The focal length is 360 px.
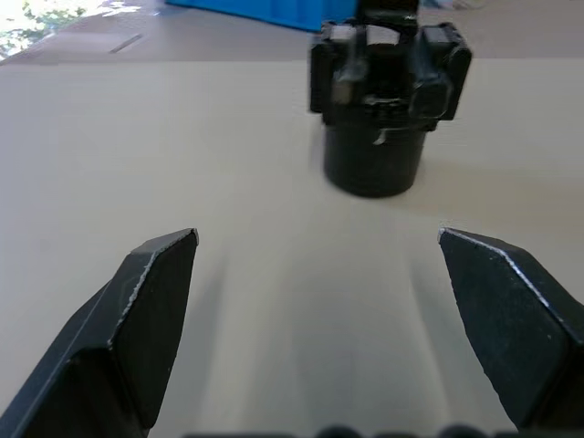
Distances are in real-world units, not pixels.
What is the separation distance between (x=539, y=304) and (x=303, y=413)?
2.70 inches

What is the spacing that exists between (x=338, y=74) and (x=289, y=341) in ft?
0.321

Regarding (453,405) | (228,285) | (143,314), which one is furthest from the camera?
(228,285)

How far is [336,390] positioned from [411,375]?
0.023 metres

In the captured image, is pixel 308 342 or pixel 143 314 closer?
pixel 143 314

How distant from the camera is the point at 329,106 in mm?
148

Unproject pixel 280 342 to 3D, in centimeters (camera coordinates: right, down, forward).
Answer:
(-0.4, 4.2, 11.9)

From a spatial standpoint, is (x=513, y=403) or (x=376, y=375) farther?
(x=376, y=375)

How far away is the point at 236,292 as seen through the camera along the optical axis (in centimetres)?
13.5

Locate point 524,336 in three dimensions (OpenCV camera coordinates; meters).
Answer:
(0.043, 0.023, 0.067)

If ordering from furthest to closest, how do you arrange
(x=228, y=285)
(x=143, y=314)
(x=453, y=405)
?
(x=228, y=285) > (x=453, y=405) > (x=143, y=314)

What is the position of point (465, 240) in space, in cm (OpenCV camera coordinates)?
(4.3, 0.6, 9.0)

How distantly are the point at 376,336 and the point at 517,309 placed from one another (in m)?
0.056

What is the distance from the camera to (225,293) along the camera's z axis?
0.135 meters

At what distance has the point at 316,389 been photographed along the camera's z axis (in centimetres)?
10.7

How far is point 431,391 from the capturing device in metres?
0.104

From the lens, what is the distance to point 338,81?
0.135 meters

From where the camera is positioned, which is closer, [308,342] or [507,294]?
[507,294]

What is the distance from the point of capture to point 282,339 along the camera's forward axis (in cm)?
11.9

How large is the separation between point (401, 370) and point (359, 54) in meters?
0.111

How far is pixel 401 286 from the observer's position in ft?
0.432

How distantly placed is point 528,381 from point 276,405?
6.6cm

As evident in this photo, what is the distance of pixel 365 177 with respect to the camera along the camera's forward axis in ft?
0.546
